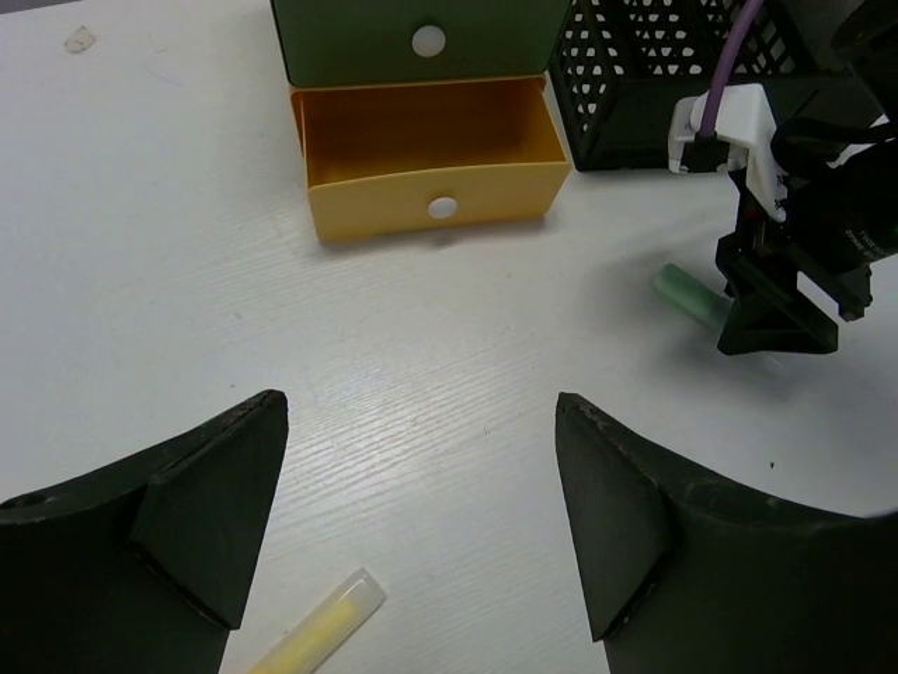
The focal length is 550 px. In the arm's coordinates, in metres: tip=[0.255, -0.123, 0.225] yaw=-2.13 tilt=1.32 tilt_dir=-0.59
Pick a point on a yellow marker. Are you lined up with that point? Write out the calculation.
Yellow marker: pixel (351, 604)
Going straight down, the gripper lands at: (392, 512)
Offset right in the picture ≈ -0.022 m
Offset up in the picture ≈ -0.053 m
Picture right, in the arm's axes = (cos(yaw), sin(yaw)) = (cos(-2.13), sin(-2.13)) = (-0.531, -0.848)
Picture up, in the arm's axes = (-sin(yaw), cos(yaw)) = (0.848, -0.531)
Move = offset right × picture right + offset up × picture up = -0.022 × (-0.531, -0.848) + (-0.053) × (0.848, -0.531) = (-0.033, 0.047) m
Target = tip + move = (0.255, -0.123) + (-0.033, 0.047) = (0.222, -0.076) m
Distance to move = √((-0.033)² + 0.047²) = 0.057 m
Lined up (within 0.02 m)? 0.057 ≥ 0.02, so no
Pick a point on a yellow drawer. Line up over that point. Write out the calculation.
Yellow drawer: pixel (459, 153)
Going straight down, the gripper lands at: (392, 512)
Offset right in the picture ≈ 0.045 m
Offset up in the picture ≈ 0.285 m
Picture right, in the arm's axes = (cos(yaw), sin(yaw)) = (cos(-2.13), sin(-2.13)) = (-0.531, -0.848)
Picture up, in the arm's axes = (-sin(yaw), cos(yaw)) = (0.848, -0.531)
Move = offset right × picture right + offset up × picture up = 0.045 × (-0.531, -0.848) + 0.285 × (0.848, -0.531) = (0.218, -0.189) m
Target = tip + move = (0.255, -0.123) + (0.218, -0.189) = (0.473, -0.312) m
Distance to move = √(0.218² + (-0.189)²) = 0.289 m
Lined up before moving (within 0.02 m)? 0.289 ≥ 0.02, so no
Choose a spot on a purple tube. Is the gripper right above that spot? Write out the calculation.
Purple tube: pixel (712, 101)
Going straight down, the gripper lands at: (392, 512)
Offset right in the picture ≈ 0.154 m
Offset up in the picture ≈ 0.187 m
Picture right, in the arm's axes = (cos(yaw), sin(yaw)) = (cos(-2.13), sin(-2.13)) = (-0.531, -0.848)
Picture up, in the arm's axes = (-sin(yaw), cos(yaw)) = (0.848, -0.531)
Move = offset right × picture right + offset up × picture up = 0.154 × (-0.531, -0.848) + 0.187 × (0.848, -0.531) = (0.077, -0.230) m
Target = tip + move = (0.255, -0.123) + (0.077, -0.230) = (0.332, -0.353) m
Distance to move = √(0.077² + (-0.230)²) = 0.243 m
Lined up (within 0.02 m)? 0.243 ≥ 0.02, so no
